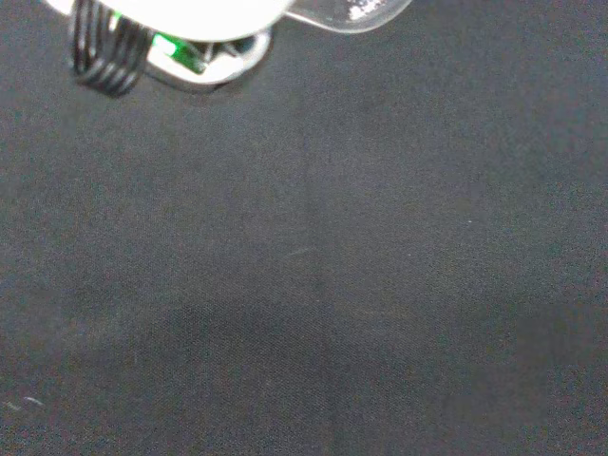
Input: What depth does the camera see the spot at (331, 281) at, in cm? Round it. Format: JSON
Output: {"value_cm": 22}
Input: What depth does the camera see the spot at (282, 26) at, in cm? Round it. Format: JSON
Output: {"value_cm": 27}
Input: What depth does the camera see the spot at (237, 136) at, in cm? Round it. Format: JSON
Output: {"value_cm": 24}
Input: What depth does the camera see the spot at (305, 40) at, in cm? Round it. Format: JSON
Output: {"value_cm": 27}
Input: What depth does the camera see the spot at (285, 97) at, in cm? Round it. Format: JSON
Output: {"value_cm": 26}
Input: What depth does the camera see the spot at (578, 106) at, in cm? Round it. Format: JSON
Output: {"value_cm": 28}
